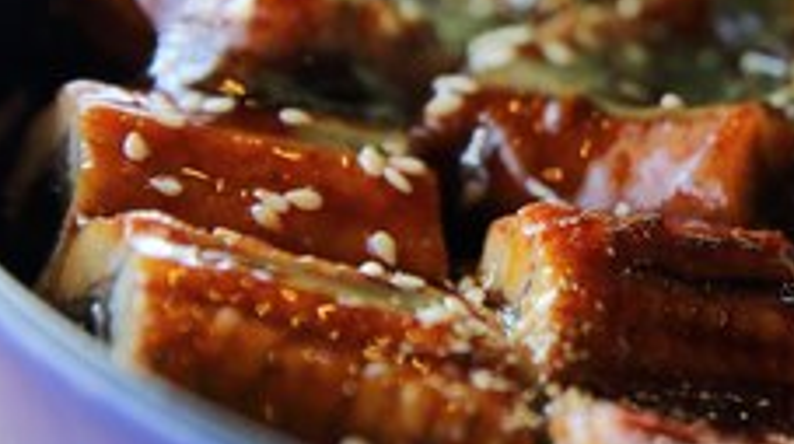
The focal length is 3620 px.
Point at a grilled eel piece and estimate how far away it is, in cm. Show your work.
Pixel: (316, 351)
Edge pixels: (68, 253), (543, 442)
Size in pixels = √((543 − 68)² + (442 − 253)²) = 511 px
True size ≈ 4.0 cm
Depth = focal length × true size ÷ size in pixels = 3620 × 4.0 ÷ 511 = 28.3 cm
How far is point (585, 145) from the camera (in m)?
0.34
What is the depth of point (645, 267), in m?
0.30
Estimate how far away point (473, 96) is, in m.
0.34
